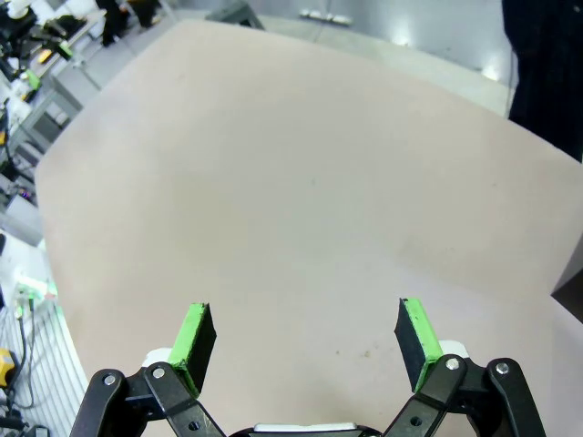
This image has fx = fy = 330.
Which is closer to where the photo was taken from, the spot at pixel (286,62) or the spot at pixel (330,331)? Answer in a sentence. The spot at pixel (330,331) sits closer.
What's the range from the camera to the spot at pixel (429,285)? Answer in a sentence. The depth is 279 millimeters.
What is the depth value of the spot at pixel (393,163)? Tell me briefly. Somewhere near 348 millimeters.
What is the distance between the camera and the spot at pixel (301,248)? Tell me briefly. 340 millimeters.
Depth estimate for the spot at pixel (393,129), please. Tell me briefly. Roughly 369 millimeters from the viewpoint.
